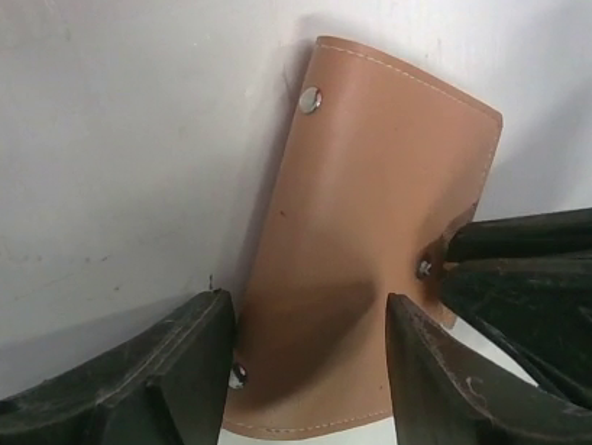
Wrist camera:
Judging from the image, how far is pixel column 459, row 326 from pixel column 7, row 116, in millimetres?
Around 174 millimetres.
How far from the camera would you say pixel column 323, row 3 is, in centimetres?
Around 14.4 centimetres.
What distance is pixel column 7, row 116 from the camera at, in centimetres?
Around 11.1 centimetres.
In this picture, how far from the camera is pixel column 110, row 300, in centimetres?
Around 13.4 centimetres.
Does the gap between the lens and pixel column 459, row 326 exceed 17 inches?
Nope.
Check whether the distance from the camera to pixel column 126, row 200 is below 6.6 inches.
Yep.
